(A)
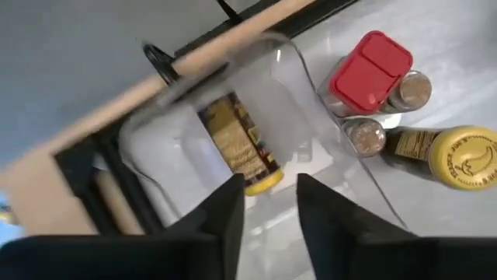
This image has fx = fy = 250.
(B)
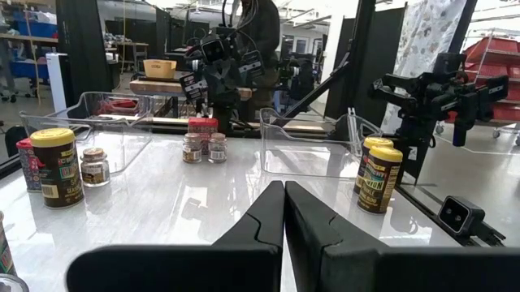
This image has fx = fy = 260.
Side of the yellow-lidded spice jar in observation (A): right.
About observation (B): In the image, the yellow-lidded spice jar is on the left.
